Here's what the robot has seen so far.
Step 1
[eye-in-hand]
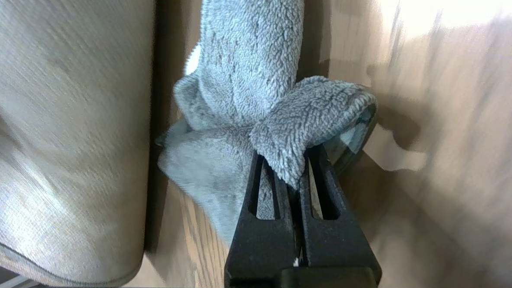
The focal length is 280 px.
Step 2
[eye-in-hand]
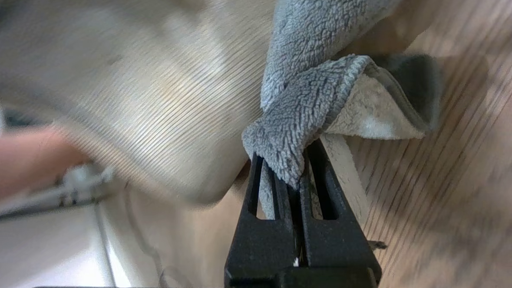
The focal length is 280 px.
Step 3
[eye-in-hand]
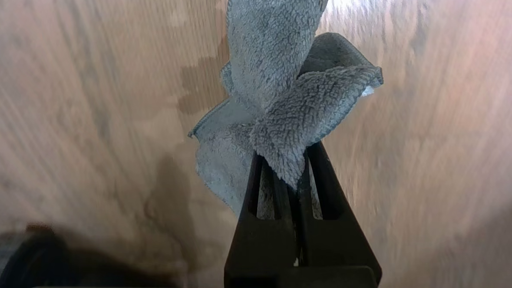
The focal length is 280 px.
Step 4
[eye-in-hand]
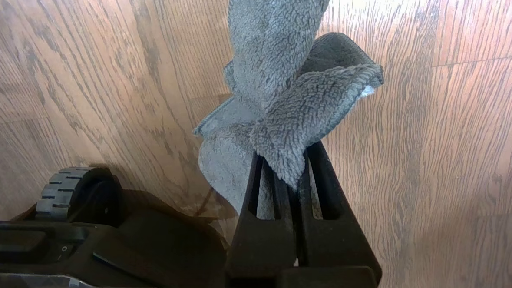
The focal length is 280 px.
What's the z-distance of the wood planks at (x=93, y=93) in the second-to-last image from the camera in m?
About 0.360 m

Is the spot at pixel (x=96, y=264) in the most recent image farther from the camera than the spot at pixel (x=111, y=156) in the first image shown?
Yes

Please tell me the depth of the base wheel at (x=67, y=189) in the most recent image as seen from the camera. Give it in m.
About 0.443 m

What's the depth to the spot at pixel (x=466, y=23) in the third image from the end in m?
About 0.159 m

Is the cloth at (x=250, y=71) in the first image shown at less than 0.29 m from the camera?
Yes

